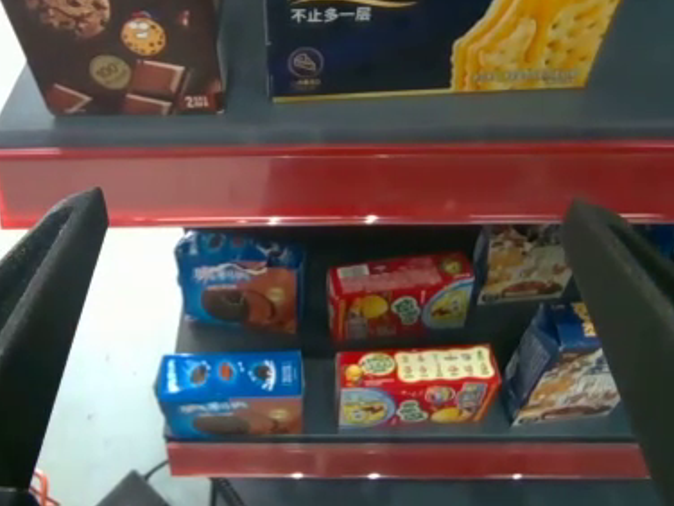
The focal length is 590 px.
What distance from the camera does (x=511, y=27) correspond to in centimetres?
26.7

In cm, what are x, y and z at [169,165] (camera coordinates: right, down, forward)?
(-7.9, -4.1, 27.1)

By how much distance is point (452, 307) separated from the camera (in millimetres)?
637

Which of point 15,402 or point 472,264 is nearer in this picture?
point 15,402

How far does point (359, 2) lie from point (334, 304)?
1.281 feet

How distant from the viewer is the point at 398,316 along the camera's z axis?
2.067 ft

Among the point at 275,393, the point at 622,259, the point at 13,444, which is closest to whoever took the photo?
the point at 13,444

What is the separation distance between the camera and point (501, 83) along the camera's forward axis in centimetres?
29.1

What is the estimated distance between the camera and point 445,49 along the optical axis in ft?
0.893

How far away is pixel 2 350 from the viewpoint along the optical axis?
8.2 centimetres

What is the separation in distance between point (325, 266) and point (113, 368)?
70.0cm

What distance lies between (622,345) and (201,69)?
0.692 feet

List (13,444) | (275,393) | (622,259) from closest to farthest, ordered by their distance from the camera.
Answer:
(13,444) → (622,259) → (275,393)

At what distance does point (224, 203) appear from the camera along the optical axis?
0.285 metres

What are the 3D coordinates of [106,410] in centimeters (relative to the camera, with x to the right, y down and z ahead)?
(-44.2, 30.1, 109.4)

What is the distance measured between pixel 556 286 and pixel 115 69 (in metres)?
0.565

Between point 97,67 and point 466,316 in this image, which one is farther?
point 466,316

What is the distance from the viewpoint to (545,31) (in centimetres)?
27.1

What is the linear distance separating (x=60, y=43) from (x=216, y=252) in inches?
14.55

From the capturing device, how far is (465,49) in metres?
0.273

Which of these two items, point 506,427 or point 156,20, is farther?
point 506,427

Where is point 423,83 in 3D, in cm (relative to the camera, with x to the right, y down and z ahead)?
(4.1, -8.1, 28.5)

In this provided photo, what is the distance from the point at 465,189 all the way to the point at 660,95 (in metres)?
0.108
